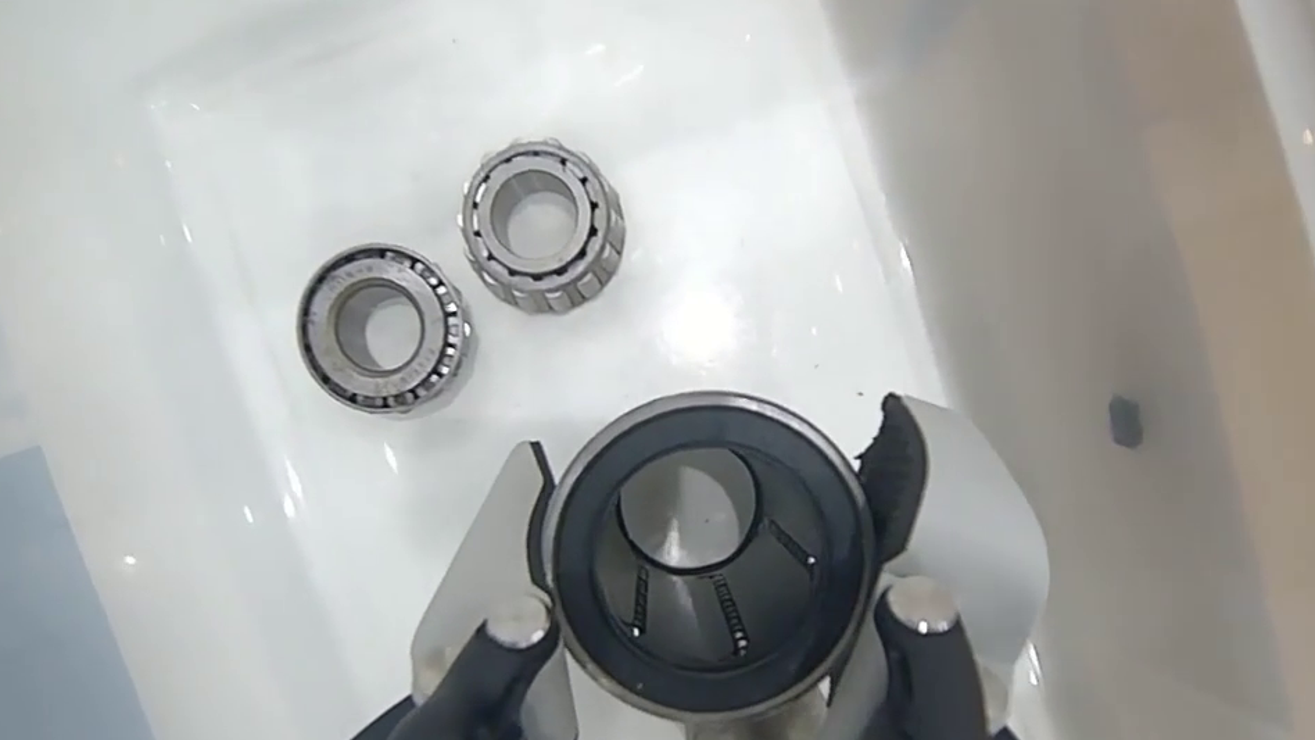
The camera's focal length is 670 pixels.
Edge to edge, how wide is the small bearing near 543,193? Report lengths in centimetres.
Around 3.5cm across.
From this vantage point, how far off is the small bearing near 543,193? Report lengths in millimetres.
Estimated at 158mm.
